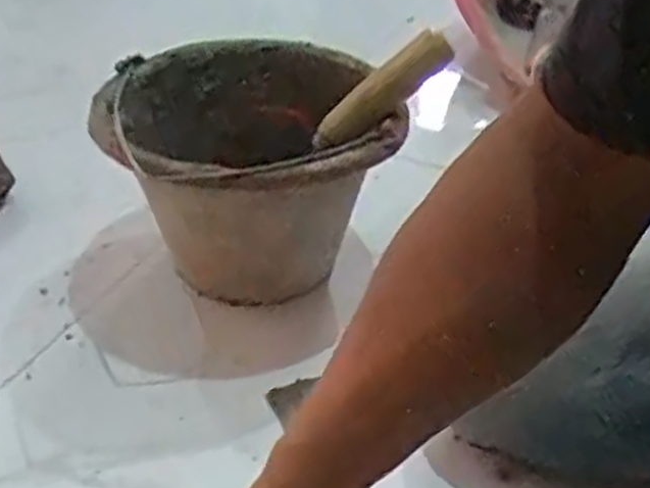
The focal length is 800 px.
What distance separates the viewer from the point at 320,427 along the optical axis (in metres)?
0.370

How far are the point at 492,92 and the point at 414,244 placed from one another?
0.887 meters

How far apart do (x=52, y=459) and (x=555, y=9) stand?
99.3 centimetres

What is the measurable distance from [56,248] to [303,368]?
411 millimetres

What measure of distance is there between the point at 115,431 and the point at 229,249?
167mm

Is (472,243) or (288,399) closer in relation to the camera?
(472,243)

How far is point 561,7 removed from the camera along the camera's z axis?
4.013ft

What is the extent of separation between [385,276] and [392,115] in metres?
0.306

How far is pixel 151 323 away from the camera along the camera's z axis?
2.248 ft

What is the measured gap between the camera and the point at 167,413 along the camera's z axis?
1.981 ft

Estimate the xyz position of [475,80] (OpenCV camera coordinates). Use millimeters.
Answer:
(218, -239, 1171)

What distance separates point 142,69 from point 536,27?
0.724m

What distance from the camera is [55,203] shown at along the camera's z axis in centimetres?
87.5

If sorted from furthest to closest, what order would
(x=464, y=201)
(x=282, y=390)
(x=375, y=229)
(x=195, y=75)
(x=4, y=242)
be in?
(x=375, y=229), (x=4, y=242), (x=195, y=75), (x=282, y=390), (x=464, y=201)

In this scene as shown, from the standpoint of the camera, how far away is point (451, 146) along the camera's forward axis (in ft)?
3.946

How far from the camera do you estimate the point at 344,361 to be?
0.373 metres

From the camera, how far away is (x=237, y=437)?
1.918 ft

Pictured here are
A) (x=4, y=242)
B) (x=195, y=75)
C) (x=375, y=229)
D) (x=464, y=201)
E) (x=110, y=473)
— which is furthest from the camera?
(x=375, y=229)

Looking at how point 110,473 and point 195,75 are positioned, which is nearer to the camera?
point 110,473

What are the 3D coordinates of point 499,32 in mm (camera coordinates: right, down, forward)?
(257, -312, 1188)

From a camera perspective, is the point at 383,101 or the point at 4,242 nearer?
the point at 383,101

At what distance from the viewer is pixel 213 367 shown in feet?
2.186

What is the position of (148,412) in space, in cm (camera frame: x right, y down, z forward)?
(-13.5, 12.9, 60.3)
